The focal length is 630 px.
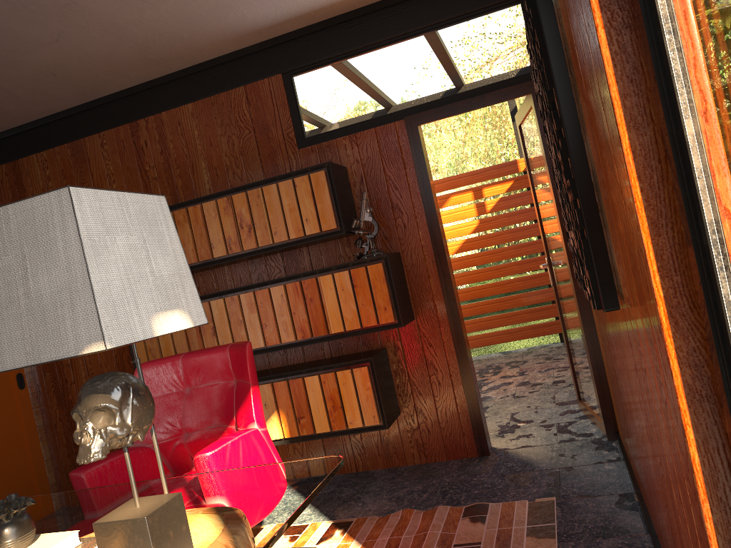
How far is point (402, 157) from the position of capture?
11.6 ft

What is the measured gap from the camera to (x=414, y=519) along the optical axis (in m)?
2.81

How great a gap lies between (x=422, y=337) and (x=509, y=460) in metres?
0.80

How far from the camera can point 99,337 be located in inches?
39.5

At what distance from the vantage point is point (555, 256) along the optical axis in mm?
3762

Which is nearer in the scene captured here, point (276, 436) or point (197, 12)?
point (197, 12)

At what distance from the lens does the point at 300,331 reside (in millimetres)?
3413

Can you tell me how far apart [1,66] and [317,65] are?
1.65m

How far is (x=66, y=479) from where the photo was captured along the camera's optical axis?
429 centimetres

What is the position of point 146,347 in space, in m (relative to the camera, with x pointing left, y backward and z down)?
(1.27, -3.68, 0.43)

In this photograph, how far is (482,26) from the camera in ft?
11.1

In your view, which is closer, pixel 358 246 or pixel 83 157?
pixel 358 246

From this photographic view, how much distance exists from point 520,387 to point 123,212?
167 inches

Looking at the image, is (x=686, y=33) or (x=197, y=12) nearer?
(x=686, y=33)

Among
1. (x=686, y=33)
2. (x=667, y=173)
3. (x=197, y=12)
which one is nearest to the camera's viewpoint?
(x=686, y=33)

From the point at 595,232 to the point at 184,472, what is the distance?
2.03 m

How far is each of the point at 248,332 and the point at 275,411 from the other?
0.46 metres

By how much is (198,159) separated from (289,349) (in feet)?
4.22

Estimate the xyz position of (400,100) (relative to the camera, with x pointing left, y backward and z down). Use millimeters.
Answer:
(-197, -3533, -966)

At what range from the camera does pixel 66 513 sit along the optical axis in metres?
1.82

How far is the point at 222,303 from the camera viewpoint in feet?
11.6

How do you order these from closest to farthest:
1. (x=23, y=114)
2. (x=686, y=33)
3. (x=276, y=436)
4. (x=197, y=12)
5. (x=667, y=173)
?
(x=686, y=33)
(x=667, y=173)
(x=197, y=12)
(x=276, y=436)
(x=23, y=114)

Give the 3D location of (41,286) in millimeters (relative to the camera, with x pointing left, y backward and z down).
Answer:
(532, -1040, 21)
